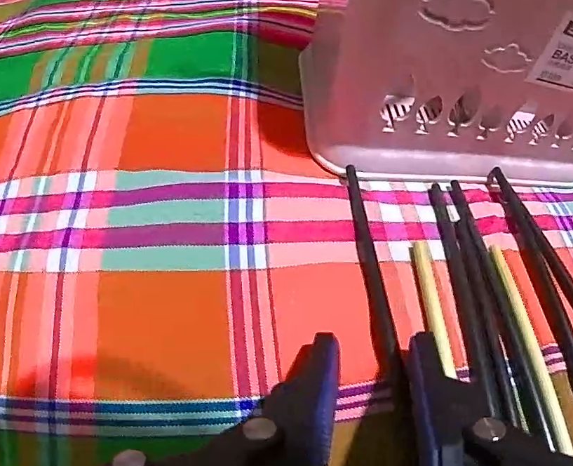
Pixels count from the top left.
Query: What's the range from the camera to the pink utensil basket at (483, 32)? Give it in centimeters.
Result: Around 11.8 centimeters.
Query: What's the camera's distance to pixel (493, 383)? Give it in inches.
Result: That's 4.7 inches.
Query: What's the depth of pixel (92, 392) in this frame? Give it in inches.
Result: Looks like 4.4 inches.
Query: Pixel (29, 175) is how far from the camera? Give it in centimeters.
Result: 15.2 centimeters from the camera.
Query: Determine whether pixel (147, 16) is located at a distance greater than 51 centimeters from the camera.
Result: no
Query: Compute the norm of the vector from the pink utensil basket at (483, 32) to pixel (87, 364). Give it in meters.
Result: 0.161 meters or so.
